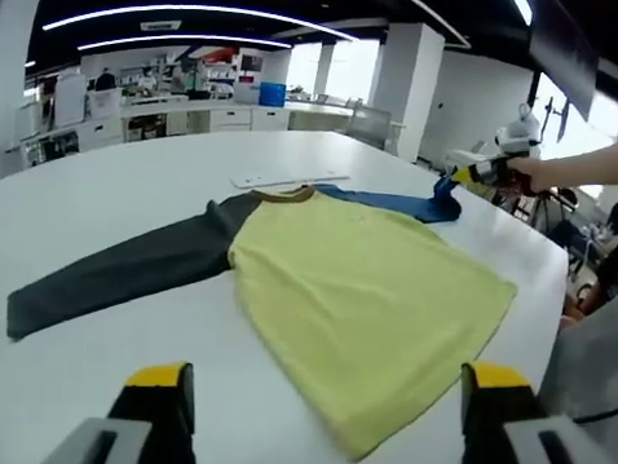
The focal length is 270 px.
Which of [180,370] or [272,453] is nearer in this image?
[180,370]

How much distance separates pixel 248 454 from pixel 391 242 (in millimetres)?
355

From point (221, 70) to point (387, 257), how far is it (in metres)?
6.577

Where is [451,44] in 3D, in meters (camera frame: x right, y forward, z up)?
(2.635, 3.775, 3.687)

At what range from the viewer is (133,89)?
164.19 inches

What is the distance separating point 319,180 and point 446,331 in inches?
17.96

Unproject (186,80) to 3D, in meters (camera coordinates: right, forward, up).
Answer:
(-2.627, 4.750, 3.256)

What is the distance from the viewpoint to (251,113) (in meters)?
2.321

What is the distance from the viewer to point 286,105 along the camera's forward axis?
9.567ft

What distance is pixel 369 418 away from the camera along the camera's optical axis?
171 millimetres

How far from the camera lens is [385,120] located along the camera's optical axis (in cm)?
281.2

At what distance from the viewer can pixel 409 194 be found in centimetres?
65.0

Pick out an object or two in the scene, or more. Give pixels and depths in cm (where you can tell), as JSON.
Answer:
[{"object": "garment", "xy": [353, 286], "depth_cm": 30.9}, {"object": "white table", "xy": [56, 376]}]

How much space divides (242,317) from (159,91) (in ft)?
19.989

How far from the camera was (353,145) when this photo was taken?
109.5 cm

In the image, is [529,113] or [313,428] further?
[529,113]

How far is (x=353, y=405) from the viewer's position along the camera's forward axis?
0.592 feet
